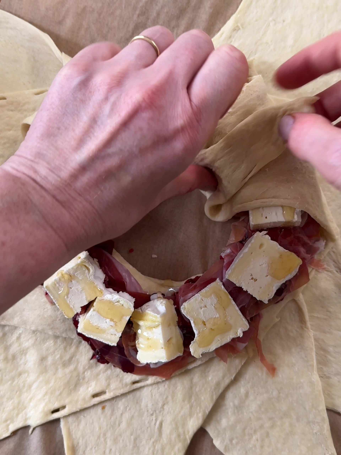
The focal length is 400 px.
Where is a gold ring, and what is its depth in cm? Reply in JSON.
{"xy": [148, 41], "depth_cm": 23.0}
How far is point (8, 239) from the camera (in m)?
0.202
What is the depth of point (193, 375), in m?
0.343
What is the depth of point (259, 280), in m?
0.308
